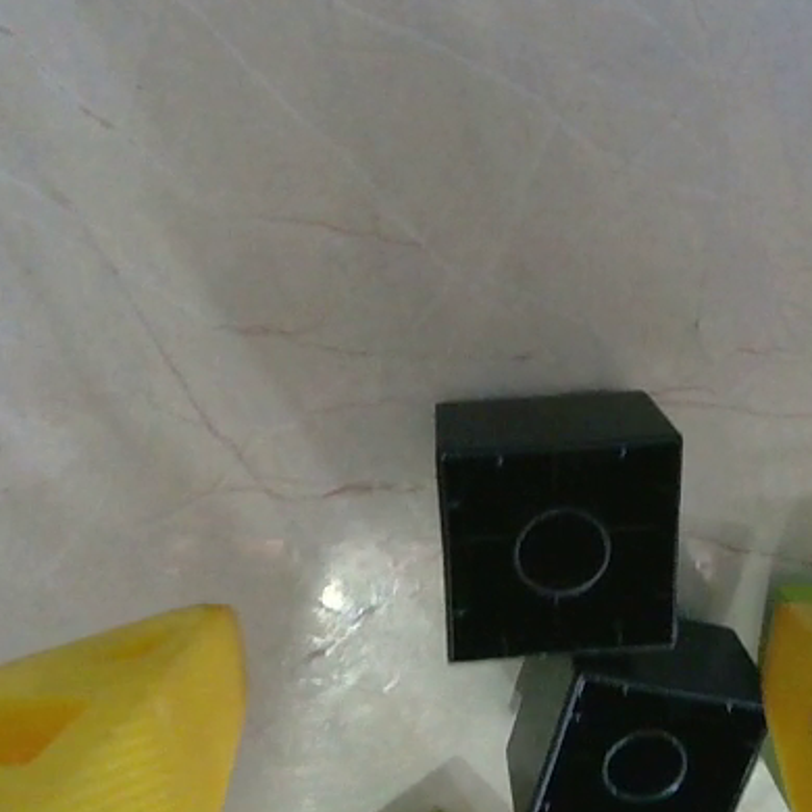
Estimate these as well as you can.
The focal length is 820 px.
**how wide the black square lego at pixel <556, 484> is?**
approximately 3.1 centimeters

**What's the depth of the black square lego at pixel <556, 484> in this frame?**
approximately 10.7 centimeters

